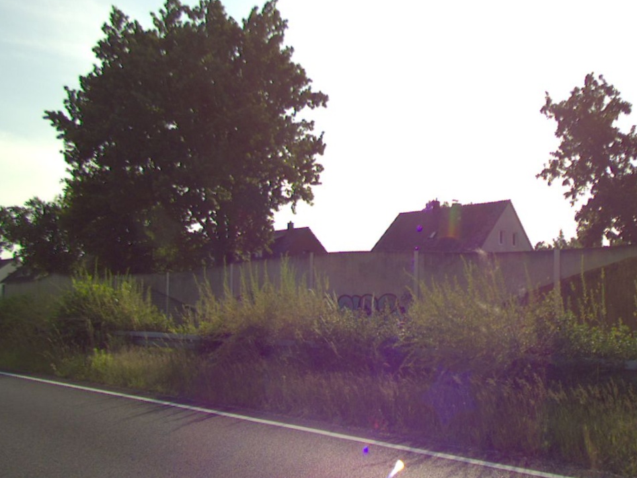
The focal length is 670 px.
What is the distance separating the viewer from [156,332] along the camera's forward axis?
1624 cm

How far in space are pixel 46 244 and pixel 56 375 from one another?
5354 centimetres

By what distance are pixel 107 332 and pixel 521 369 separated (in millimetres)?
11369

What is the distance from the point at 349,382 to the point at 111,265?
43.9 metres

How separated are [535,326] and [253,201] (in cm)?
3199

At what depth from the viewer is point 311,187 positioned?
50017 millimetres

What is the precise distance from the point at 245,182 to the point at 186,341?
26679 millimetres

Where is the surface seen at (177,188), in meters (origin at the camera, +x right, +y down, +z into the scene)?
(-8.13, -2.79, 40.94)

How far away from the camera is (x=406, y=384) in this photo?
363 inches

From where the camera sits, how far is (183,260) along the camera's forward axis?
43.4m

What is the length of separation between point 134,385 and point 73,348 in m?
5.50

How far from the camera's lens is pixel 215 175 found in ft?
131

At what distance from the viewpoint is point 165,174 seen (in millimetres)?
41529

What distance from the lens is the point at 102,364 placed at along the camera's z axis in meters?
13.6

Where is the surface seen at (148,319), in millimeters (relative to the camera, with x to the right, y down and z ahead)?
(-4013, 1890, 16529)

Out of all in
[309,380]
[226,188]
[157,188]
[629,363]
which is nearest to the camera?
[629,363]

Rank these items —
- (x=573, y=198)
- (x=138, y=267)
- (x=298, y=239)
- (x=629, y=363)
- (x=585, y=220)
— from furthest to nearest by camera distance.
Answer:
(x=298, y=239) → (x=138, y=267) → (x=585, y=220) → (x=573, y=198) → (x=629, y=363)

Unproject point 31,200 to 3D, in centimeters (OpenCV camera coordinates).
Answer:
(-2556, -317, 6446)

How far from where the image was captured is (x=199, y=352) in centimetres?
1365

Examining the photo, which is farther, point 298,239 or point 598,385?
point 298,239

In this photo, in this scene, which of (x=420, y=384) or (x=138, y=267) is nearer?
(x=420, y=384)

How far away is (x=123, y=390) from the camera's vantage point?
1229 centimetres

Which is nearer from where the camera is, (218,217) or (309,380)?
(309,380)
